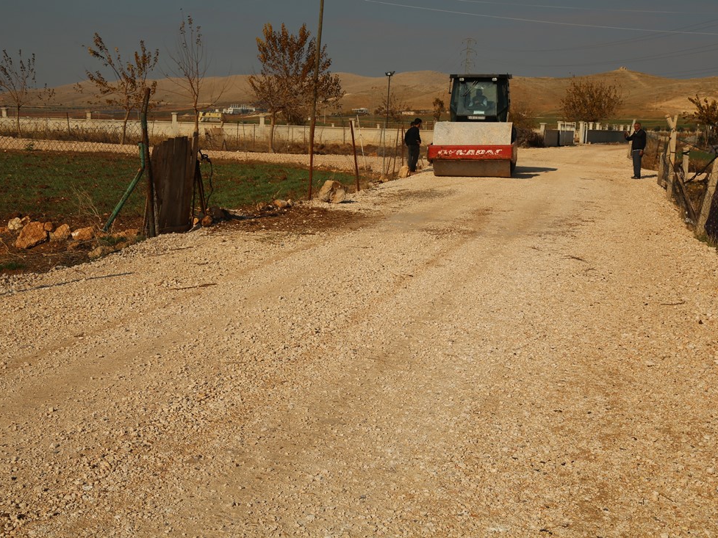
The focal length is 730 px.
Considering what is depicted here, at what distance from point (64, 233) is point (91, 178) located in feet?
35.6

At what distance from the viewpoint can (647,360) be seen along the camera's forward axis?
21.8ft

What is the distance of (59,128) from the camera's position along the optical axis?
43.7 metres

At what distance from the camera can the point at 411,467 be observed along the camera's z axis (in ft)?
15.1

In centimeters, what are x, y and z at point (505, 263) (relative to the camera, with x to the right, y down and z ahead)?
(209, -7, 1037)

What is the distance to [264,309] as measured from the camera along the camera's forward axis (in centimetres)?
786

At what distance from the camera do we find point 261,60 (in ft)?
143

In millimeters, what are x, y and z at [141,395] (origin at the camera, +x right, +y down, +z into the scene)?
(-1648, 957, 5538)

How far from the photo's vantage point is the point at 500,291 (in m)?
8.82

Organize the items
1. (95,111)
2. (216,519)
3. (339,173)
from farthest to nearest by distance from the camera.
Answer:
1. (95,111)
2. (339,173)
3. (216,519)

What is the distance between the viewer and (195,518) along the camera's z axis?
13.1 ft

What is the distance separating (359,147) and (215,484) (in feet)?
139

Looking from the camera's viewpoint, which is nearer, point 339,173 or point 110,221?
point 110,221

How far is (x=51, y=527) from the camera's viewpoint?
151 inches

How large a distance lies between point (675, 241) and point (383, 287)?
241 inches

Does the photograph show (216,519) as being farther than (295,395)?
No

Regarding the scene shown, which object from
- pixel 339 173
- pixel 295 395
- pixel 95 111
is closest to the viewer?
pixel 295 395

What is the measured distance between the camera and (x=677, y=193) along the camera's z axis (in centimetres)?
1681

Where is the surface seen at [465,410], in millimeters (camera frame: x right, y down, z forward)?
(800, 1064, 5466)

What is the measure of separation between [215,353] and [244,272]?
119 inches

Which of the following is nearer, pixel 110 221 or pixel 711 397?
pixel 711 397

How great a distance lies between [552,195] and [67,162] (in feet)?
56.1

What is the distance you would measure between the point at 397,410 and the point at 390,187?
14.6 m
